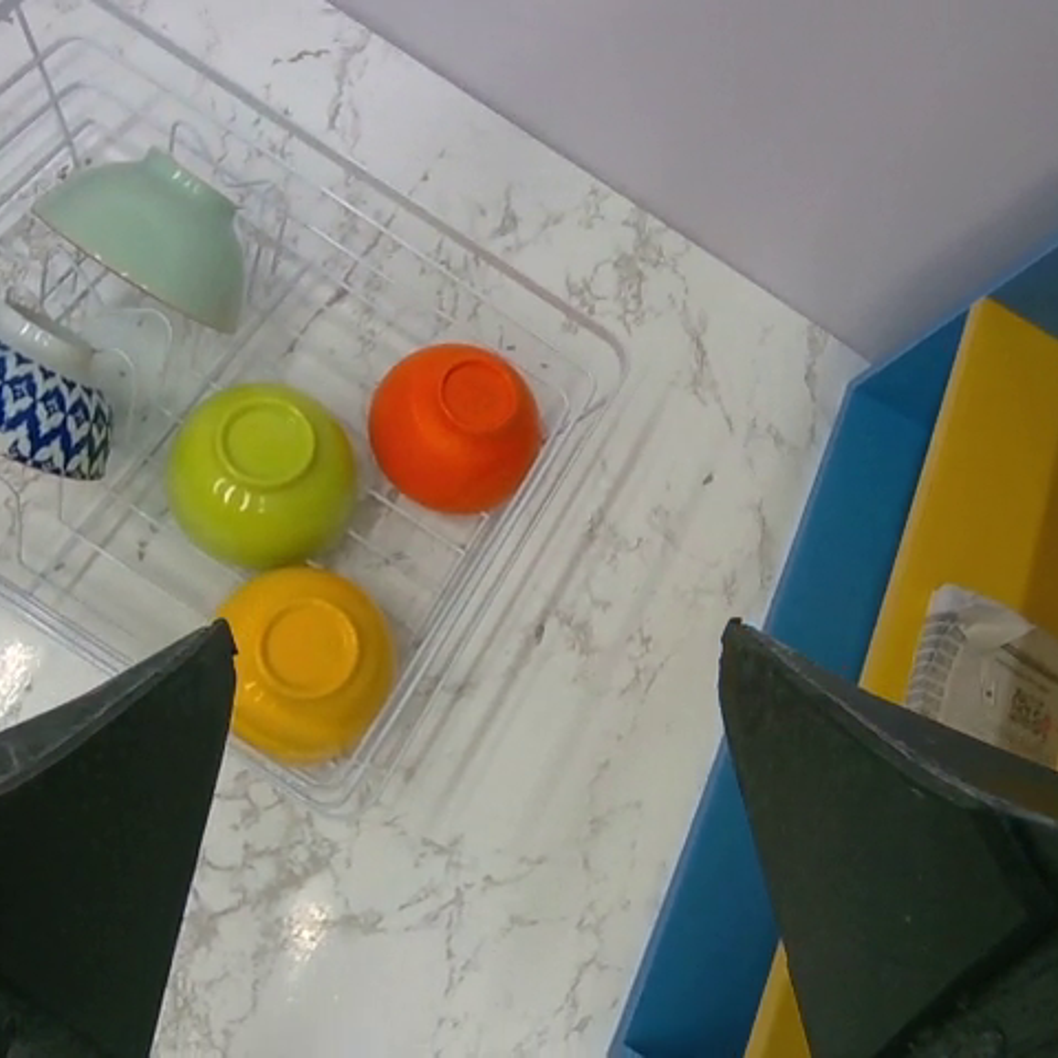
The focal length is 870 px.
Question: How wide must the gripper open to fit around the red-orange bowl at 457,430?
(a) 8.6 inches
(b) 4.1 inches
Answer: (b) 4.1 inches

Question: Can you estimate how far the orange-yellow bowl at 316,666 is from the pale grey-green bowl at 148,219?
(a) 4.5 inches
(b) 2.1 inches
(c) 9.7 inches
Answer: (c) 9.7 inches

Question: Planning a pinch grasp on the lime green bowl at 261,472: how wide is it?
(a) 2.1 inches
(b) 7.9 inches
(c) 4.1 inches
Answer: (c) 4.1 inches

